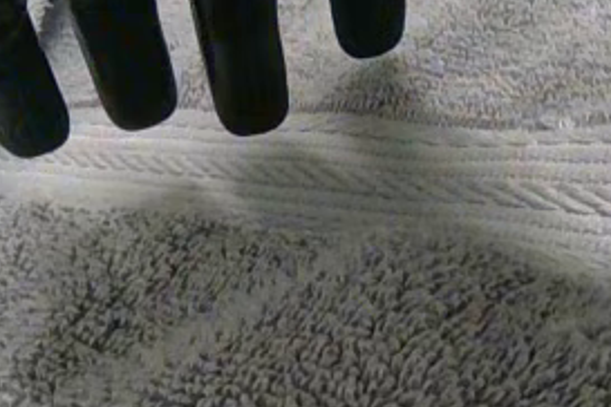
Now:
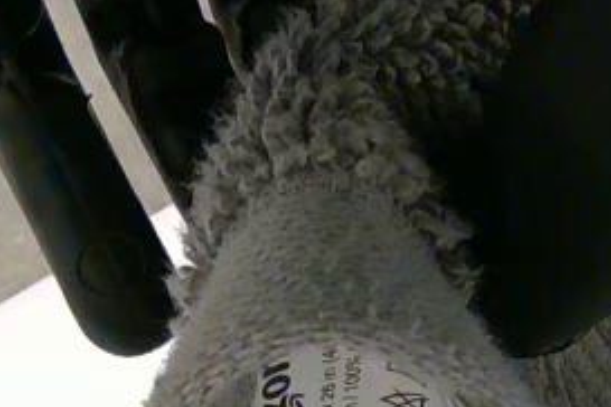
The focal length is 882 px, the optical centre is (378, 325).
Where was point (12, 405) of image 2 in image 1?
out of view
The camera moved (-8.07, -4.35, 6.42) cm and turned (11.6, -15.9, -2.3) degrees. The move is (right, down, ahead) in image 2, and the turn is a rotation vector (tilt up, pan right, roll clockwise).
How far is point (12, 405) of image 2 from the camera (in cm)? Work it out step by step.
Match in image 1: out of view, so can't triangulate
Depth by eye ≈ 46.6 cm
